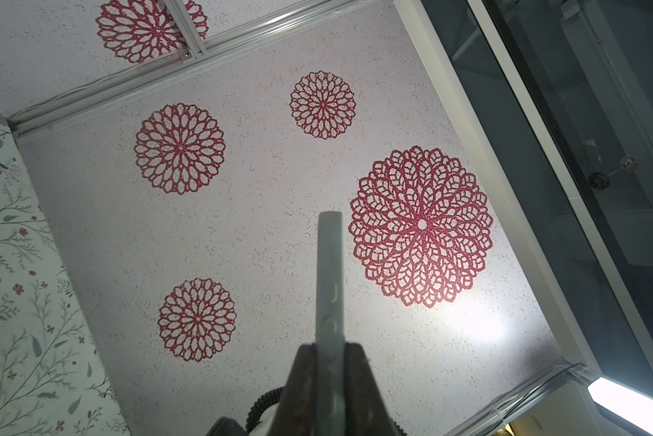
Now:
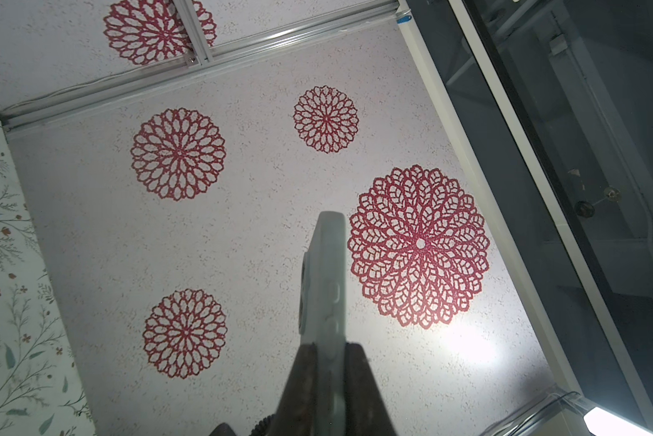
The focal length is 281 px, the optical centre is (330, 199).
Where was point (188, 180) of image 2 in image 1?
[191, 174]
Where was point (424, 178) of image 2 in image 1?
[424, 159]
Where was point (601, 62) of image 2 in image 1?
[617, 24]
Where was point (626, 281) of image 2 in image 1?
[643, 252]
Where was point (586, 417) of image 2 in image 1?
[590, 387]
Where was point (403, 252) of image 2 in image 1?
[405, 234]
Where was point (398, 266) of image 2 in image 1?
[400, 247]
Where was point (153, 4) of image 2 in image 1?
[142, 1]
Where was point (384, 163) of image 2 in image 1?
[383, 146]
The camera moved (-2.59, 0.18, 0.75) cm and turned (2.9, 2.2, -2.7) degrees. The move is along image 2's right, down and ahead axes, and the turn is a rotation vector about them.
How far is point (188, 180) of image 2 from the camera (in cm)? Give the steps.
Same point in image 1: (191, 174)
Lens distortion: small
Without the rotation = (191, 174) rotated by (-2.9, -2.2, 2.7) degrees = (179, 181)
Shift in x = 179 - 188 = -9 px, too small to triangulate
Depth ≈ 65.4 cm
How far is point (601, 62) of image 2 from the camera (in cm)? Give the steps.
Same point in image 1: (617, 24)
Lens distortion: small, but non-square pixels can throw off triangulation
Depth ≈ 174.3 cm
